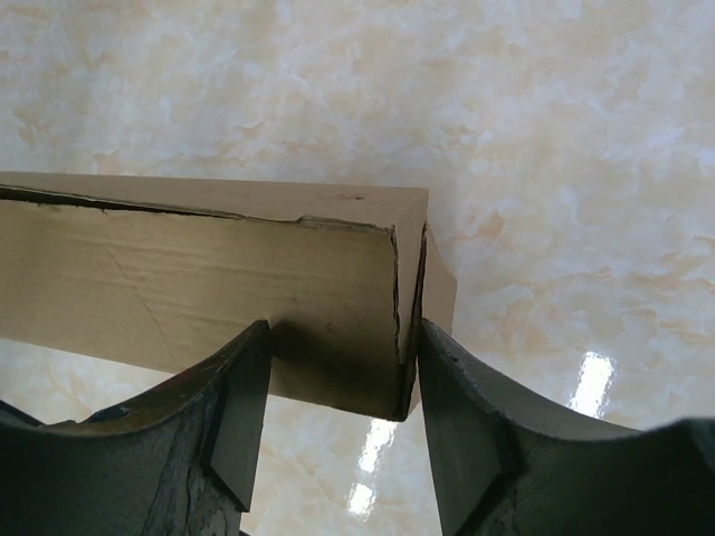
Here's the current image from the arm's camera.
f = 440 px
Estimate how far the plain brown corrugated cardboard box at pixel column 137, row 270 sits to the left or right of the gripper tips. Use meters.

0.078 m left.

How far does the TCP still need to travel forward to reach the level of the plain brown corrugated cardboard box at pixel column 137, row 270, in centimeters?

Approximately 2.5 cm.

